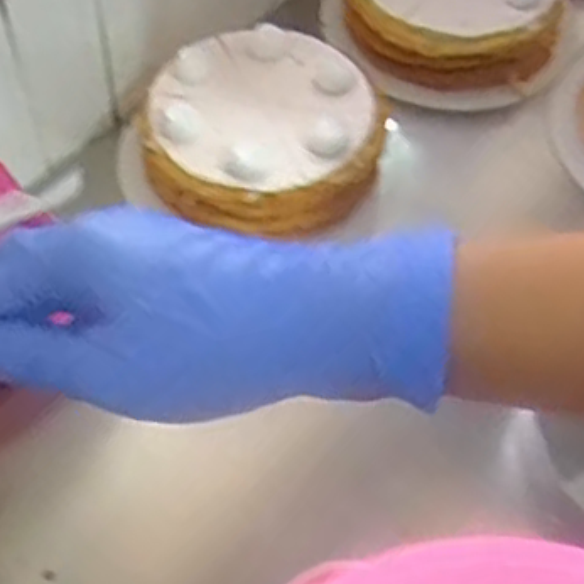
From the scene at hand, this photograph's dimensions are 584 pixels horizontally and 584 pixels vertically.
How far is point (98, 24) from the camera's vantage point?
0.665 metres

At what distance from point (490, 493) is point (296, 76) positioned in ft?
1.072

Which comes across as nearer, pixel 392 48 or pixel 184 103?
pixel 184 103

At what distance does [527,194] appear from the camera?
2.415ft

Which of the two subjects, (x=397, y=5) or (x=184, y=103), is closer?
(x=184, y=103)

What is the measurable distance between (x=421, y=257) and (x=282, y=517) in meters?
0.349

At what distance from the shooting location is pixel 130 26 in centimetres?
69.4

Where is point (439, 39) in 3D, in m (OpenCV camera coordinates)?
(0.114, -0.194, 0.733)

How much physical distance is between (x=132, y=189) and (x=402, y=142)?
8.73 inches

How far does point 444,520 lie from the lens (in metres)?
0.559

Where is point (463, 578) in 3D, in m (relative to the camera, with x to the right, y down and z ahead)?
(0.072, 0.121, 0.418)

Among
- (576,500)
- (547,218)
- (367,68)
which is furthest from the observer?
(367,68)

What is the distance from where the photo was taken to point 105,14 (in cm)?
66.5

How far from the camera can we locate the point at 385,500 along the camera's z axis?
562 mm

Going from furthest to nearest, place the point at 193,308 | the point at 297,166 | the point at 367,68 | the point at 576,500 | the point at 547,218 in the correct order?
1. the point at 367,68
2. the point at 547,218
3. the point at 297,166
4. the point at 576,500
5. the point at 193,308

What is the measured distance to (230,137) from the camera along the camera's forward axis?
656mm

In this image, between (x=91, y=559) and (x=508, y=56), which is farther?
(x=508, y=56)

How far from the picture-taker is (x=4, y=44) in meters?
0.613

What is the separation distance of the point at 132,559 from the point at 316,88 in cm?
34.6

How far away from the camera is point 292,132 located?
666 millimetres

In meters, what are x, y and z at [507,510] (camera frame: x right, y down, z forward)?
(0.120, 0.121, 0.549)

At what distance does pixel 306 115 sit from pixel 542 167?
0.615 feet

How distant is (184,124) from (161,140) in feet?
0.066
